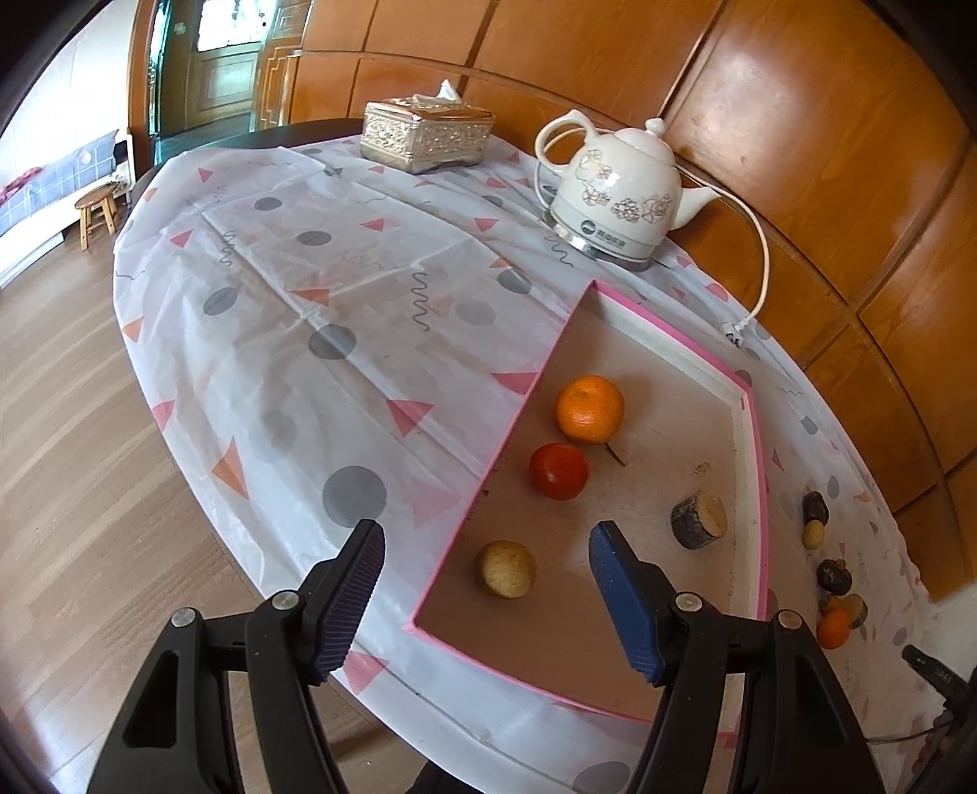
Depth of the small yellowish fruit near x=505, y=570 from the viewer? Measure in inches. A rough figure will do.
around 6 in
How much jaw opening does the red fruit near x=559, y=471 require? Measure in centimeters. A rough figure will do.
around 3 cm
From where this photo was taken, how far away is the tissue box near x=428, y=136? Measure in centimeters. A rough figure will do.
around 38 cm
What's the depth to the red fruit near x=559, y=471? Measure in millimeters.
around 180 mm
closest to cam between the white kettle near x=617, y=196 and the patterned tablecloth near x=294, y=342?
the patterned tablecloth
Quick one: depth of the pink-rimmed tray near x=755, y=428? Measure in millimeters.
around 259 mm
